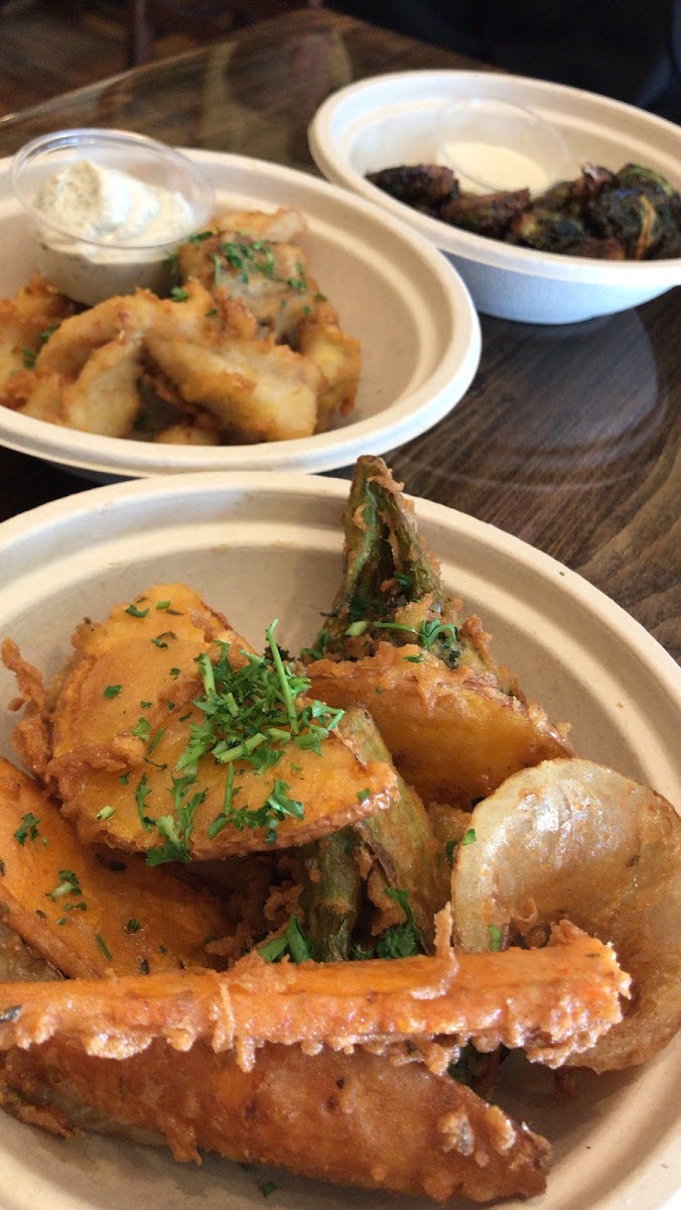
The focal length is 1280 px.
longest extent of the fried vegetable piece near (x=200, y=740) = 8.1 centimetres
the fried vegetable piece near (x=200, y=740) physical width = 4.9 centimetres
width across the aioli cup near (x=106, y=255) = 6.4 centimetres
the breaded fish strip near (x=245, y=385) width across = 3.0 centimetres
